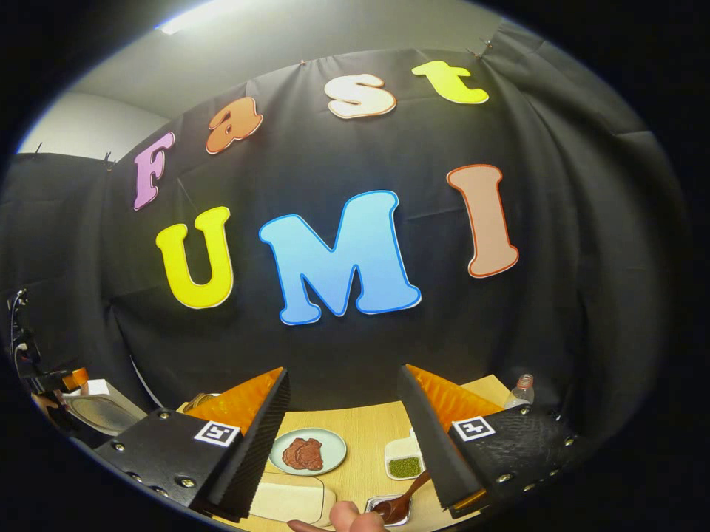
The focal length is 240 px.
Input: How far do you reckon the wooden table at column 367, row 436 is from point column 483, row 309?
(A) 455 millimeters
(B) 239 millimeters
(C) 868 millimeters
(D) 125 millimeters
Output: A
Input: In the actual world, the small bottle at column 521, row 388 is how far from point column 142, row 284?
(A) 2238 millimeters
(B) 9917 millimeters
(C) 4711 millimeters
(D) 1063 millimeters
Output: D
Input: 700 millimeters — is point column 416, row 276 closer than that to the camera?
(A) No
(B) Yes
Output: B
Input: Distance from camera: which is greater, the small bottle at column 521, row 388 or the wooden table at column 367, row 436?
(A) the wooden table
(B) the small bottle
Output: A
Input: Estimate the camera's range to point column 429, row 148.
(A) 1061 millimeters
(B) 106 millimeters
(C) 228 millimeters
(D) 492 millimeters
Output: D
Input: Tell me how far it is between point column 416, row 276 and point column 471, row 348.
(A) 272 millimeters
(B) 410 millimeters
(C) 619 millimeters
(D) 933 millimeters
Output: A
Input: Is point column 345, row 221 less than 220 millimeters out from the lens?
(A) Yes
(B) No
Output: B
